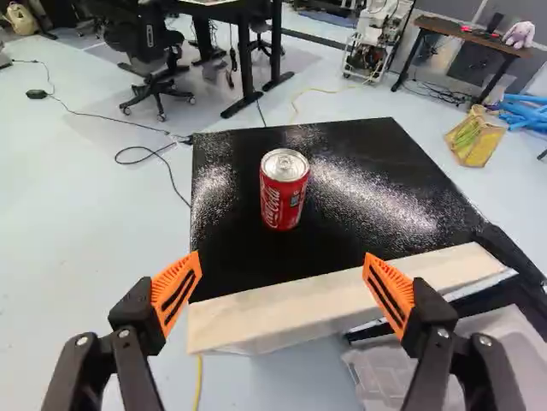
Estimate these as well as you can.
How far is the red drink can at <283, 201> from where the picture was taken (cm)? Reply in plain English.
The red drink can at <283, 201> appears at a camera distance of 24.7 cm.
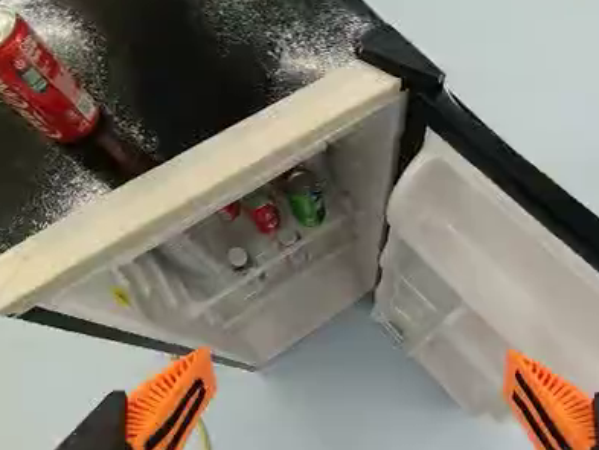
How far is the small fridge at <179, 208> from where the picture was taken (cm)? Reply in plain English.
The small fridge at <179, 208> appears at a camera distance of 37.2 cm.
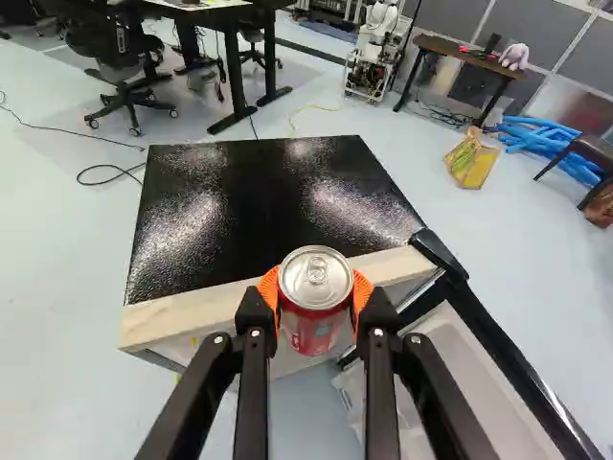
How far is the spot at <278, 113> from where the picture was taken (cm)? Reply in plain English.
The spot at <278, 113> appears at a camera distance of 223.5 cm.
